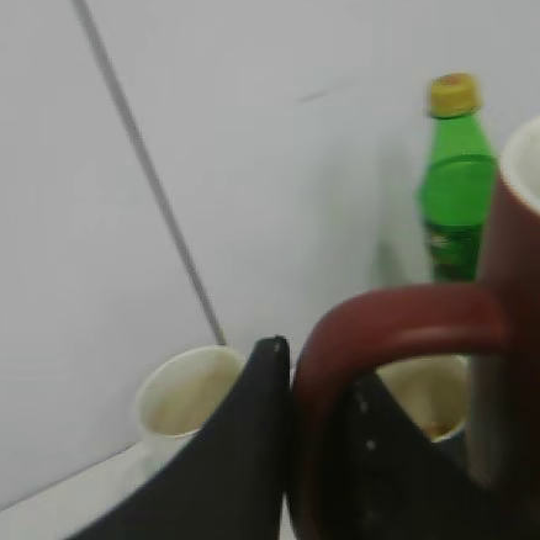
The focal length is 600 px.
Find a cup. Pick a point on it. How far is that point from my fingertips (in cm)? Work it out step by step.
Where the fingertips would meet: pixel (307, 403), depth ≈ 12.0 cm
Cup: pixel (176, 398), depth ≈ 44.1 cm
Forward = object depth − fingertip depth = 44.1 − 12.0 = 32.1 cm
Right of the fingertips ≈ -8.7 cm
Down from the fingertips ≈ 9.1 cm
Straight-line distance = √(forward² + right² + down²) = √(32.1² + (-8.7)² + 9.1²) = 34.5 cm
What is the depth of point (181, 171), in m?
0.43
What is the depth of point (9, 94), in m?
0.37
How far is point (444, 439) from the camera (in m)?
0.33
